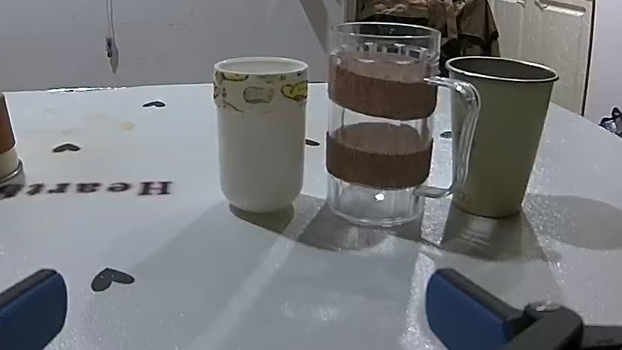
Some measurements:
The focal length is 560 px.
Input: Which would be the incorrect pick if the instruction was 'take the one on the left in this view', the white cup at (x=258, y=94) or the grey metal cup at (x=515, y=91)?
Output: the grey metal cup
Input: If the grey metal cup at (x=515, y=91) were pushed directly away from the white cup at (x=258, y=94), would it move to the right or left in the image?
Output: right
